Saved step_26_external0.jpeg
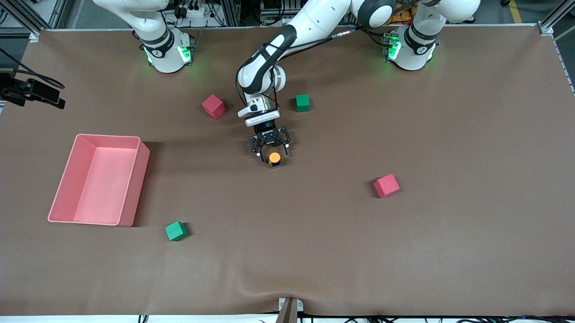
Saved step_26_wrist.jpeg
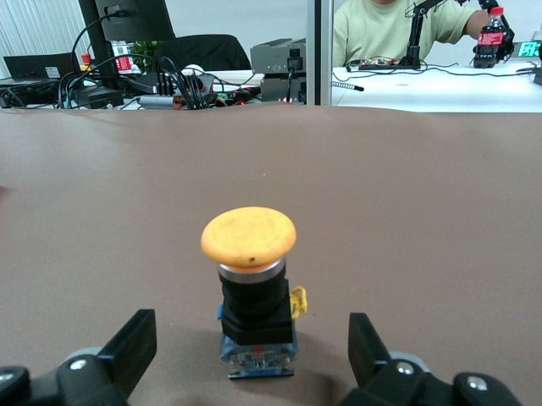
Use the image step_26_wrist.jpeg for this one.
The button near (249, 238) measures 38 mm across.
